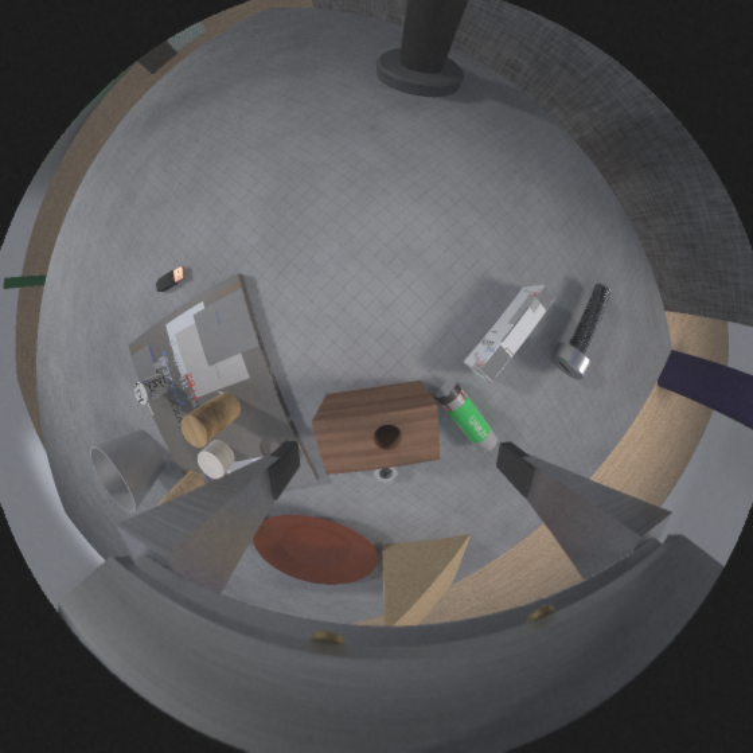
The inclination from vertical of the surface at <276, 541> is 66°.
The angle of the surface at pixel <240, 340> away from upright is 90°.
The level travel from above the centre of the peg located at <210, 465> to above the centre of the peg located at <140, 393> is 96 millimeters.
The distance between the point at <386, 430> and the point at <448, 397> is 52 millimeters.
